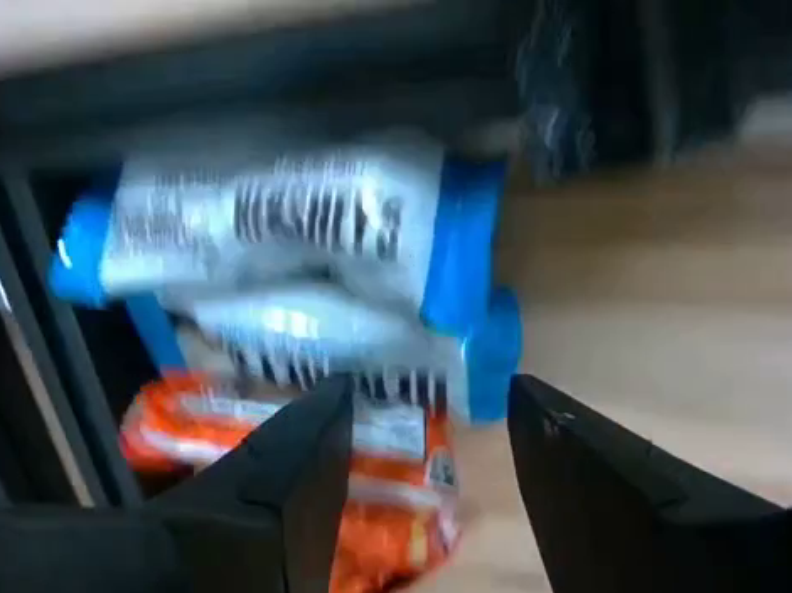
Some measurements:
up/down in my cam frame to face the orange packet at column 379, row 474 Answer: down
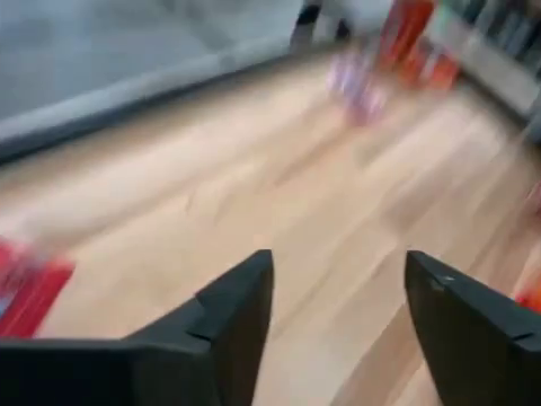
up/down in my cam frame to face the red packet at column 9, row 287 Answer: down
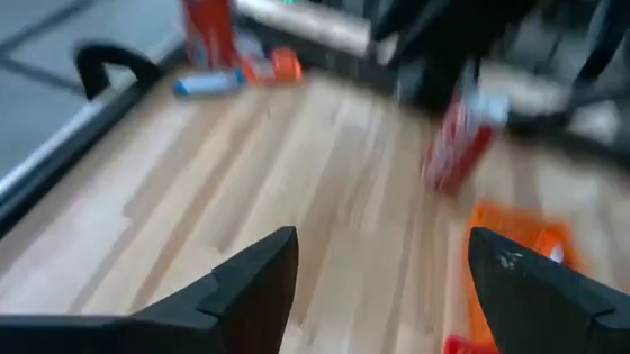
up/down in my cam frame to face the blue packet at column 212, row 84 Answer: up
